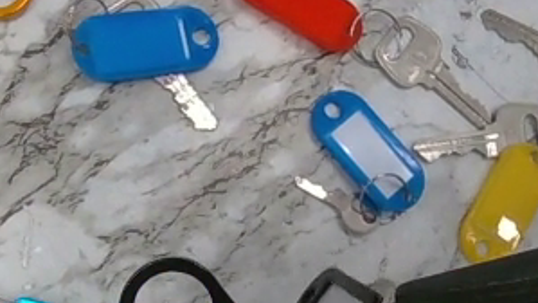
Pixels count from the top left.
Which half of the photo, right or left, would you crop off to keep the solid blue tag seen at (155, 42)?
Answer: right
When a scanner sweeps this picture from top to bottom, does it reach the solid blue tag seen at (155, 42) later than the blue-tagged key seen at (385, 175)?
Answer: no
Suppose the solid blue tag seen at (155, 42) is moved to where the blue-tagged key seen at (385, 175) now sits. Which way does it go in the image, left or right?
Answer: right
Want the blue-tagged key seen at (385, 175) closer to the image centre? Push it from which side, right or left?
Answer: right
